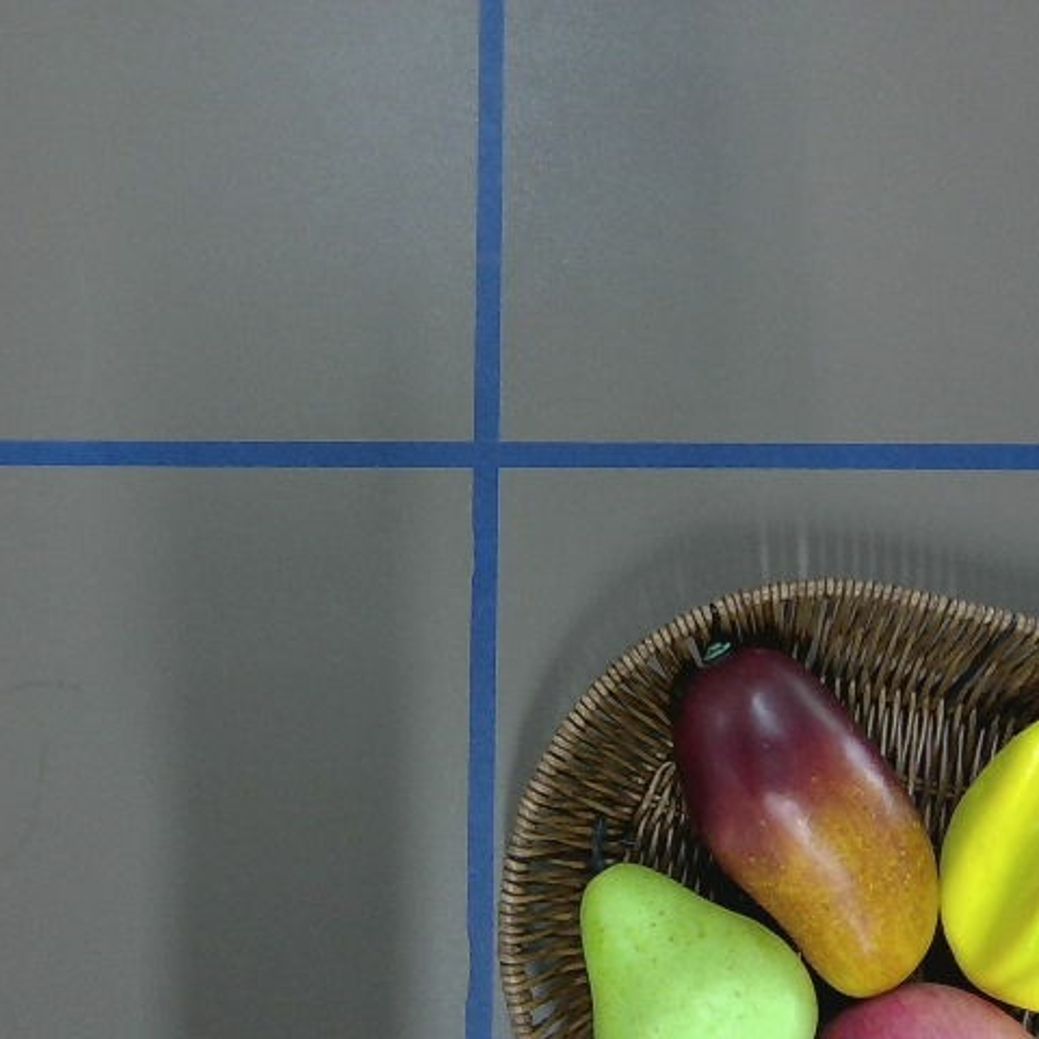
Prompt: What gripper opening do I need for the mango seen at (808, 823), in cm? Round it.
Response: 6 centimeters

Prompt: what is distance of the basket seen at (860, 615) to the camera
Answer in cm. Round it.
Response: 35 centimeters

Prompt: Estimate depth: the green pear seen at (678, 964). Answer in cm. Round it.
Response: 32 centimeters

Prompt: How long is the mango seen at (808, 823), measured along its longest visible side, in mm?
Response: 116 millimeters

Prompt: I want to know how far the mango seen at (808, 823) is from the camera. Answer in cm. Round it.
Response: 32 centimeters

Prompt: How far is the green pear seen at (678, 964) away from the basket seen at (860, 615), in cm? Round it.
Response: 13 centimeters

